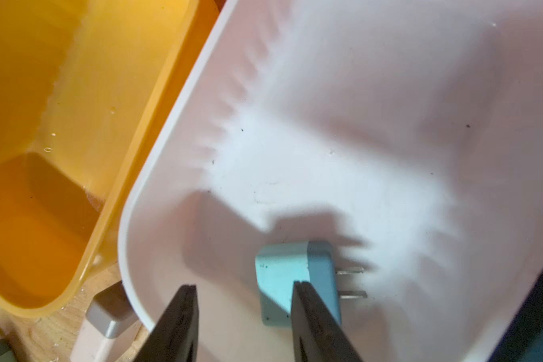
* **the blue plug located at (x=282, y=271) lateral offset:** right by 2 centimetres
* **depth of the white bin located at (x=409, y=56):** 17 centimetres
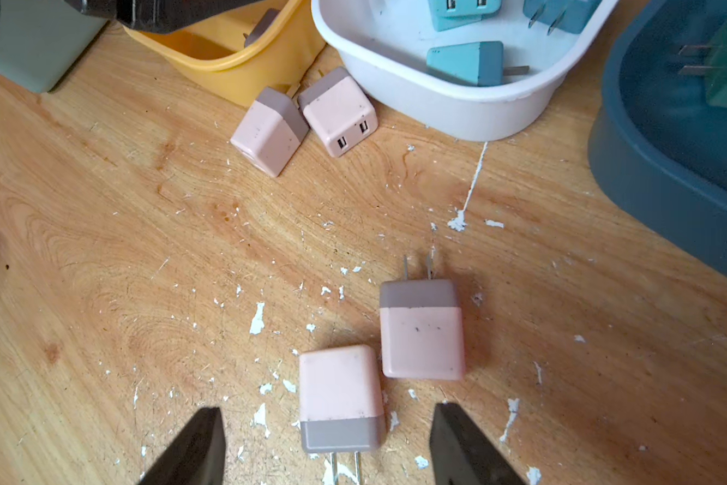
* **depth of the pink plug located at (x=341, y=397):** 19 centimetres
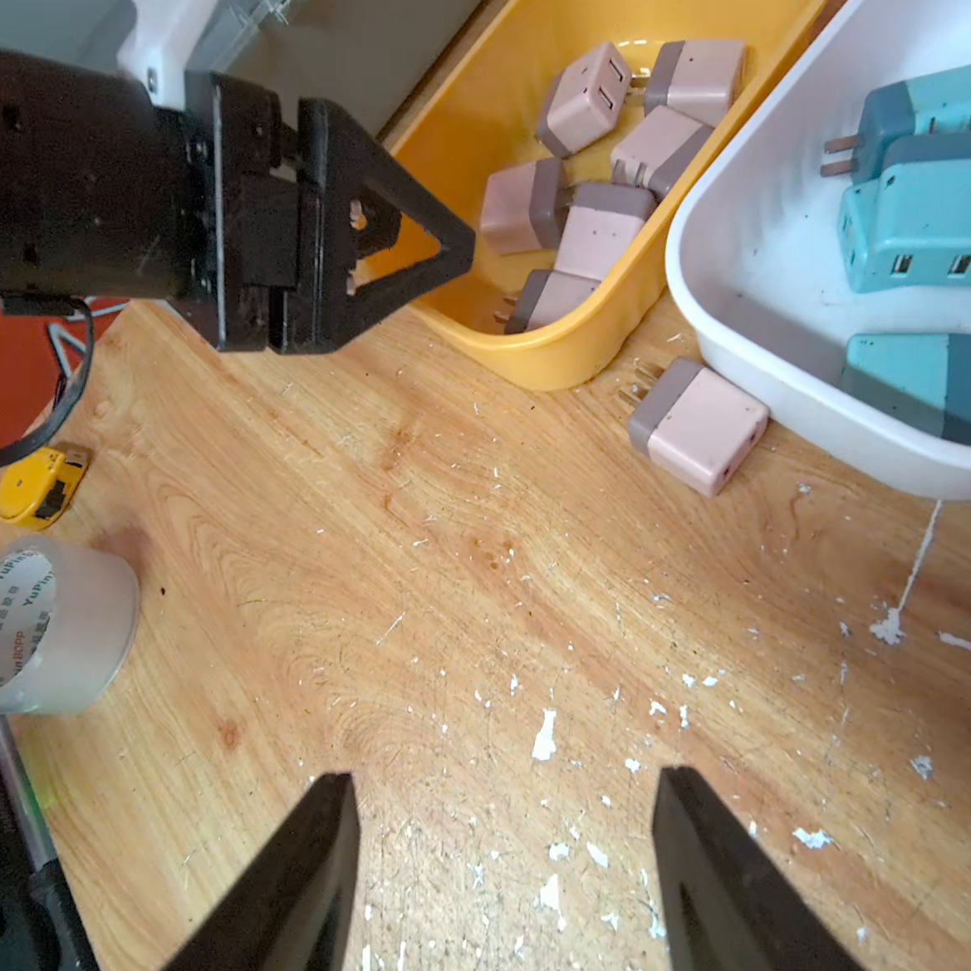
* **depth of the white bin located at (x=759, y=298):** 27 centimetres
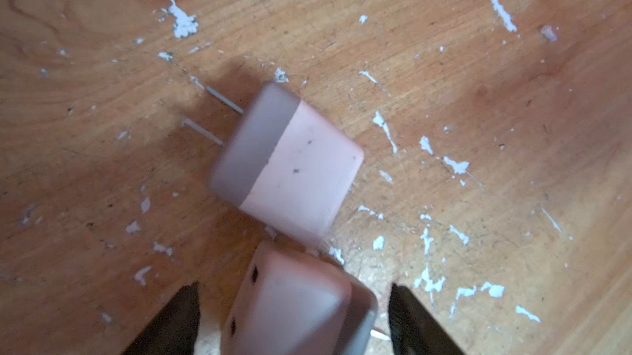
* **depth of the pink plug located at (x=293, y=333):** 9 centimetres
